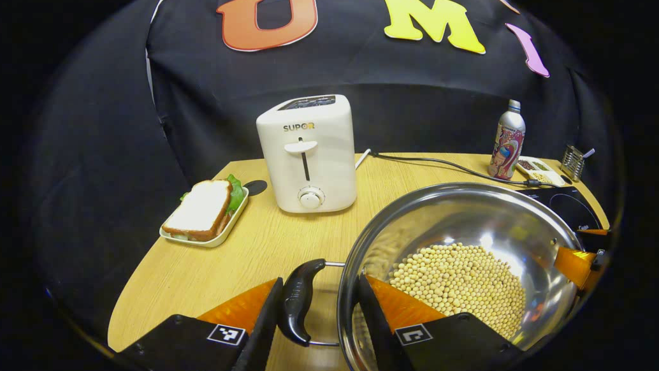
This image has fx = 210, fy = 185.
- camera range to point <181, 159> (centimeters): 52.3
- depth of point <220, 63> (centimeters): 40.0
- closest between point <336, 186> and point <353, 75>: point <336, 186>
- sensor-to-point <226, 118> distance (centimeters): 49.1
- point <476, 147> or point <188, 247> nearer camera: point <188, 247>
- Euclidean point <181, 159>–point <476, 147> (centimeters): 92.0
